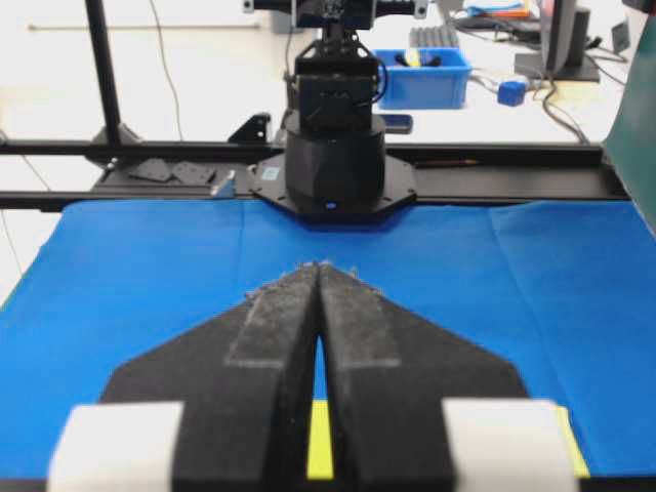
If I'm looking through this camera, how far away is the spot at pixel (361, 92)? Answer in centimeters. 68.1 cm
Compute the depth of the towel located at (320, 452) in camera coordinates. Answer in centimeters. 46.9 cm
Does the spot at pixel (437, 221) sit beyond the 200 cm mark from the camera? nope
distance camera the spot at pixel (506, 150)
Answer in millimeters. 947 mm
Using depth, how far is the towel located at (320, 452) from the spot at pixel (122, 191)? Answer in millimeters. 527 mm
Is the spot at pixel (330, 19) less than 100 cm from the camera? yep
